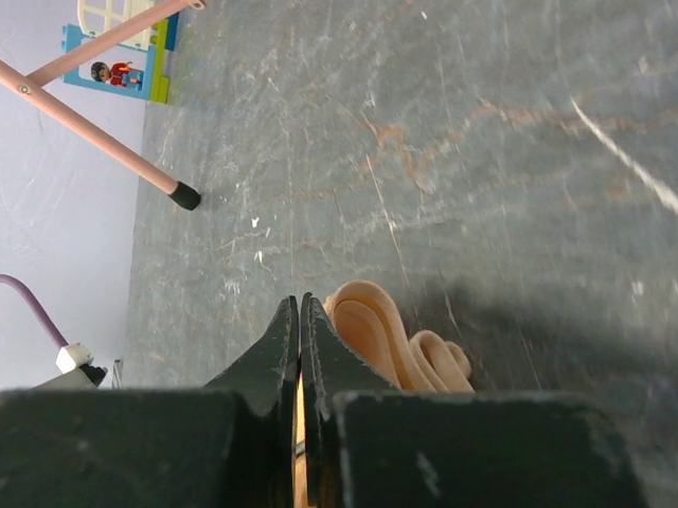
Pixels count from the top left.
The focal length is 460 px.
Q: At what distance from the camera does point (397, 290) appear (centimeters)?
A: It's 17.7 centimeters away.
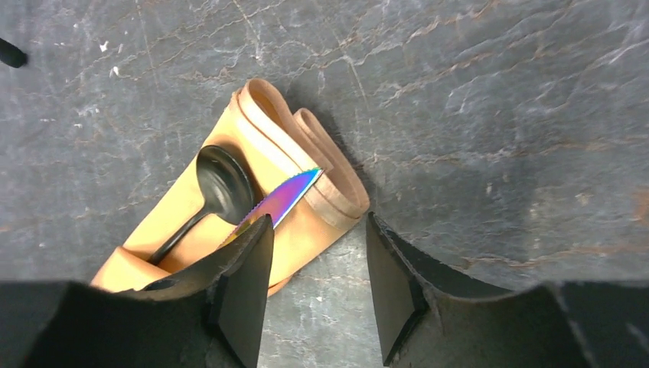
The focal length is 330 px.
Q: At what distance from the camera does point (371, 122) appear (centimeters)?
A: It's 16.5 centimeters away.
